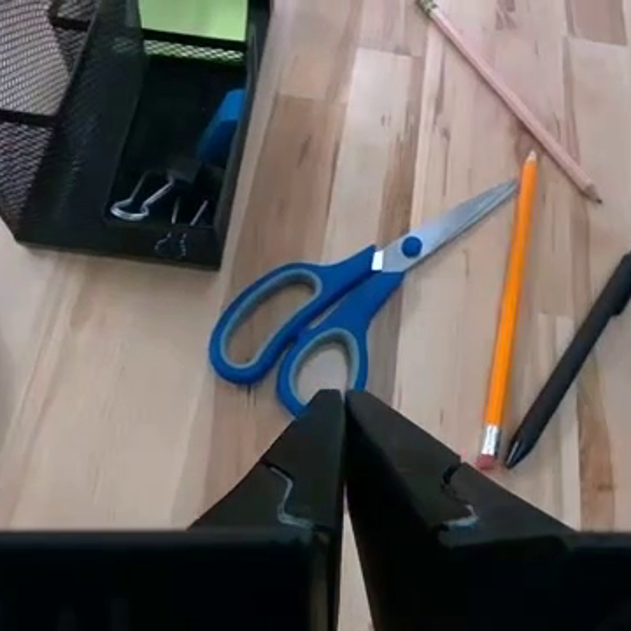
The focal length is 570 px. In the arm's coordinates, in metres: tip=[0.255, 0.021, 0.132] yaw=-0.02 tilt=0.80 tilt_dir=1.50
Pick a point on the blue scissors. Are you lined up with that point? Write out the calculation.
Blue scissors: pixel (354, 311)
Where the gripper would land if lowered vertically: (312, 516)
Gap right in the picture ≈ 0.021 m
Gap up in the picture ≈ 0.093 m
Picture right, in the arm's axes = (cos(yaw), sin(yaw)) = (cos(-0.02), sin(-0.02)) = (1.000, -0.020)
Picture up, in the arm's axes = (-sin(yaw), cos(yaw)) = (0.020, 1.000)
Move = gap right · picture right + gap up · picture up = 0.021 · (1.000, -0.020) + 0.093 · (0.020, 1.000) = (0.023, 0.093) m
Goal = tip + move = (0.255, 0.021) + (0.023, 0.093) = (0.278, 0.114) m
Distance to move = √(0.023² + 0.093²) = 0.096 m
Lined up (within 0.02 m)? 0.096 ≥ 0.02, so no
